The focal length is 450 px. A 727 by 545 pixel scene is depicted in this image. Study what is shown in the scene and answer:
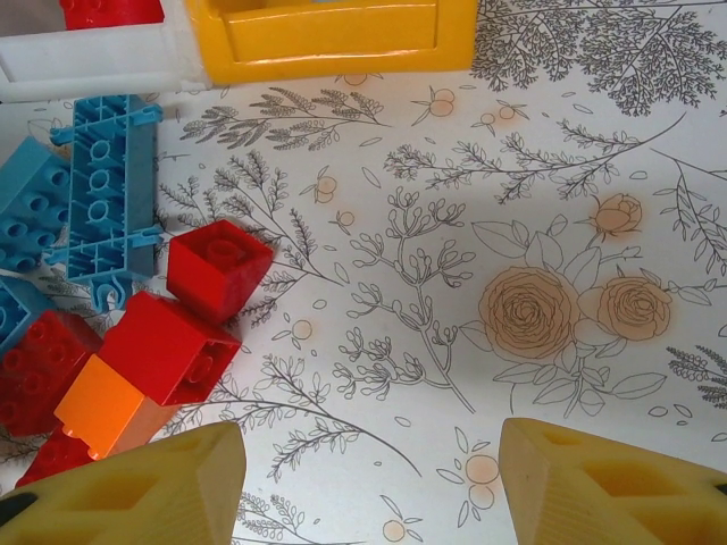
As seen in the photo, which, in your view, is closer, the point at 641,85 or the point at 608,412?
the point at 608,412

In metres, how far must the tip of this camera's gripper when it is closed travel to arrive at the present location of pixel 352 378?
0.098

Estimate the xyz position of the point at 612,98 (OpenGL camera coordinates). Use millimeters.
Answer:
(111, 78, -198)

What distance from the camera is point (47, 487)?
0.065 meters

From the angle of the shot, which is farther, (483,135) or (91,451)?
(483,135)

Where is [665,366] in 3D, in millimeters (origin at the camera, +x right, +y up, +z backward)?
(116, -36, -170)

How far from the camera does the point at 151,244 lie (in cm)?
21.6

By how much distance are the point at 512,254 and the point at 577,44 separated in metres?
0.108

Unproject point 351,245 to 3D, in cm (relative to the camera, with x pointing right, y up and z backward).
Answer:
(-0.7, 1.2, -20.4)

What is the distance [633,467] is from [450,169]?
0.508 ft

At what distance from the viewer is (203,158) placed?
0.229 m

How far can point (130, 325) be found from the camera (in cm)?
18.0

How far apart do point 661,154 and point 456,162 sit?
0.285 ft

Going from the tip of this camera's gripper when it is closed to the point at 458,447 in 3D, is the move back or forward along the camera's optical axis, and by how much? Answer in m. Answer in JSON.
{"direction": "forward", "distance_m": 0.083}

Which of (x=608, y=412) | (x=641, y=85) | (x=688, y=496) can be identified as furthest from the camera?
(x=641, y=85)

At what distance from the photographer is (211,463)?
7.7cm

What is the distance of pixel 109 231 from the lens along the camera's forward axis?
21.6cm

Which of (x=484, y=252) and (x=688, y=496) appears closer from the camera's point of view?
(x=688, y=496)

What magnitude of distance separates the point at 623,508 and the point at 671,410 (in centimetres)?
13.7

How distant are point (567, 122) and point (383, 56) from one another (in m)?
0.088

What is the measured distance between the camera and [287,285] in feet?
0.674

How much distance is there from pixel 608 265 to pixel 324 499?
152 millimetres

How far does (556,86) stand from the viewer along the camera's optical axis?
0.204 metres

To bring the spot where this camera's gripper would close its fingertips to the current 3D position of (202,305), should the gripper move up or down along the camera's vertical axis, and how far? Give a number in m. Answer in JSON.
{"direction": "up", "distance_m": 0.021}

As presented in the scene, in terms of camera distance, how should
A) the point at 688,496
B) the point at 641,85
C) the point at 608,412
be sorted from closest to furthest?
the point at 688,496
the point at 608,412
the point at 641,85

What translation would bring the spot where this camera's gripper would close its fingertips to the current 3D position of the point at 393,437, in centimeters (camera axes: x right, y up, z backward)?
(1.0, -3.2, -8.9)

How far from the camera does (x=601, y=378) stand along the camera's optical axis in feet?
0.568
